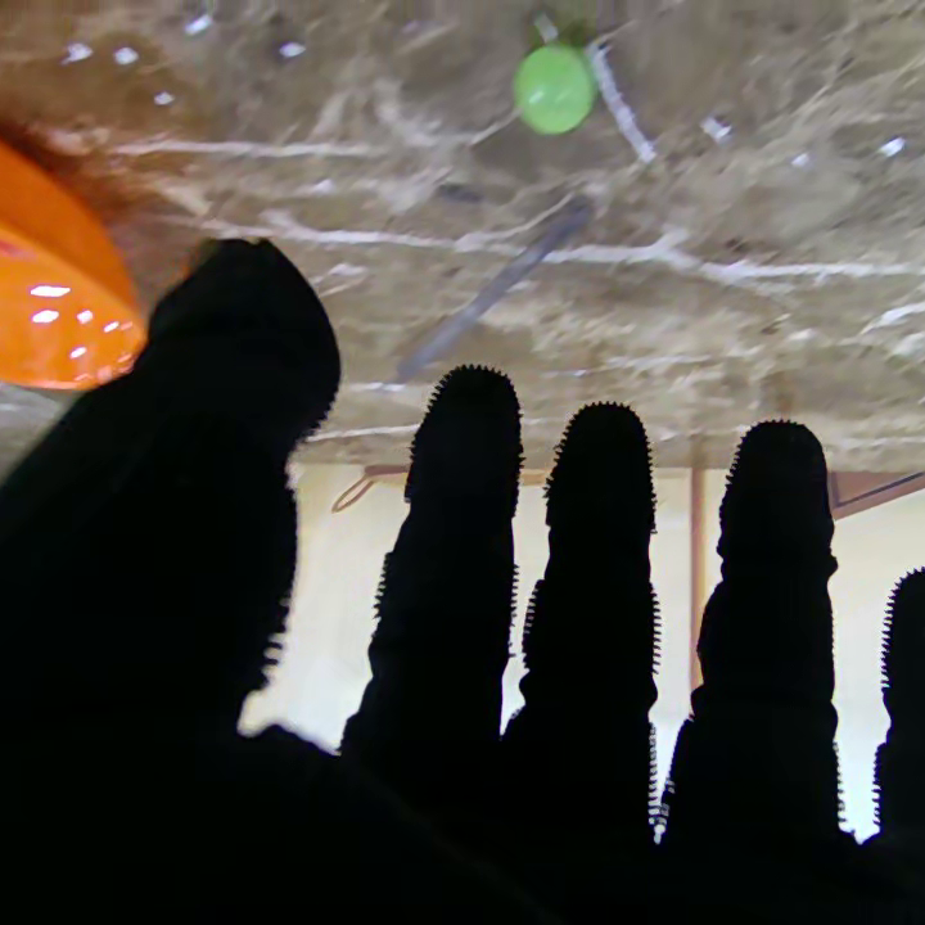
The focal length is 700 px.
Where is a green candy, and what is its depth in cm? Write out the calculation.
Position in the image: (555, 91)
Endpoints: (515, 102), (593, 76)
Apparent size = √((593 − 515)² + (102 − 76)²) = 82 px
Physical size ≈ 2.0 cm
Depth = focal length × physical size ÷ apparent size = 700 × 2.0 ÷ 82 = 17.1 cm
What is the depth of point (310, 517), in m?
0.505
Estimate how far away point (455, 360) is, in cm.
34.8
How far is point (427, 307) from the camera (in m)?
0.302
